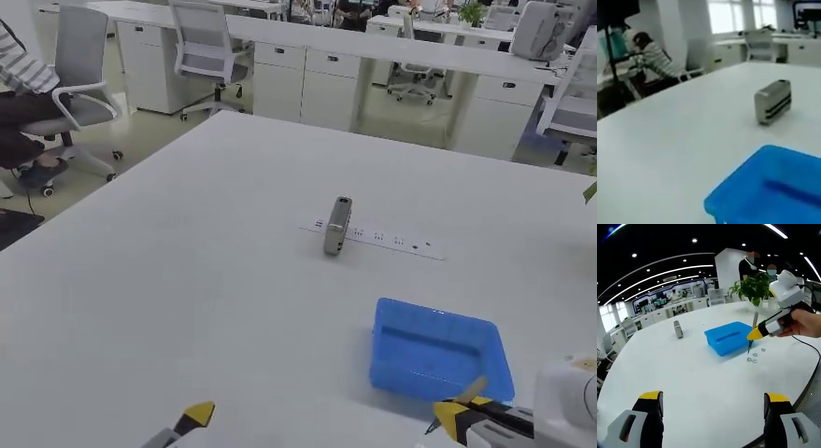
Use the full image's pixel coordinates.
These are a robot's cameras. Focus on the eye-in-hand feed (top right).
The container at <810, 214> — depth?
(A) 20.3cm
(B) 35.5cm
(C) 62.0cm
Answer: (A) 20.3cm
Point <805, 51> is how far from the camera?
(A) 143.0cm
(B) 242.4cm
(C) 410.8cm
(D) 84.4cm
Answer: (B) 242.4cm
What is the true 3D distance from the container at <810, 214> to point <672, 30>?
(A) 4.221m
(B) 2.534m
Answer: (A) 4.221m
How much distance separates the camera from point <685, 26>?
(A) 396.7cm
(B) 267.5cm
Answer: (A) 396.7cm
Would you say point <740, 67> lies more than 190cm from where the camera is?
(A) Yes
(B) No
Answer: (B) No
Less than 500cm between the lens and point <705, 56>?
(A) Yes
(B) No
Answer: (A) Yes
